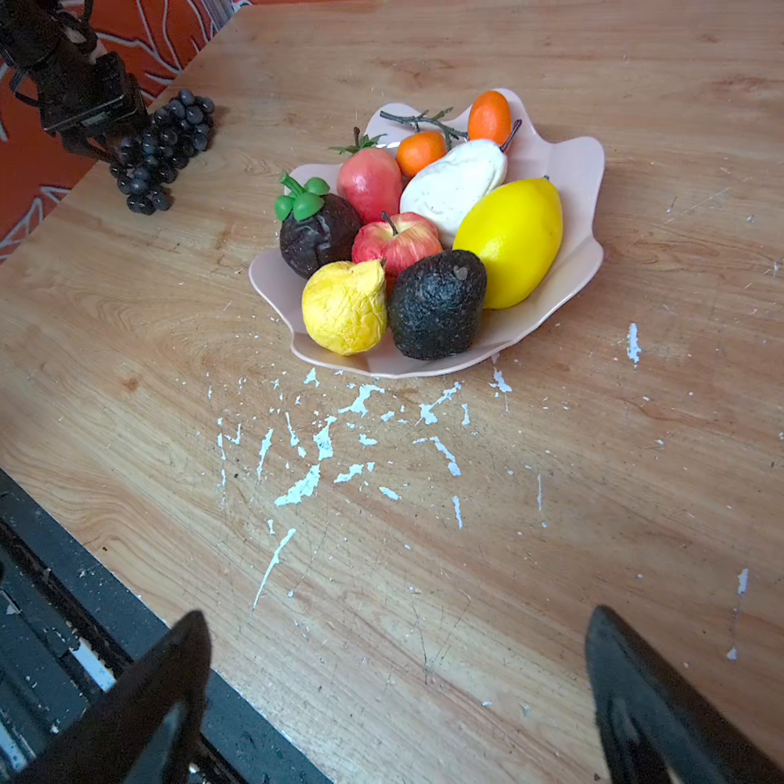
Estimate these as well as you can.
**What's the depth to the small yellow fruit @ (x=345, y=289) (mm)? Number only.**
260

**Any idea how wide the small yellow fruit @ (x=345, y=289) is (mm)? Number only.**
50

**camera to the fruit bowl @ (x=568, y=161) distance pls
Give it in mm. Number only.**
310

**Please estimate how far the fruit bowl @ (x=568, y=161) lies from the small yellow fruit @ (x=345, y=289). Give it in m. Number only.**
0.185

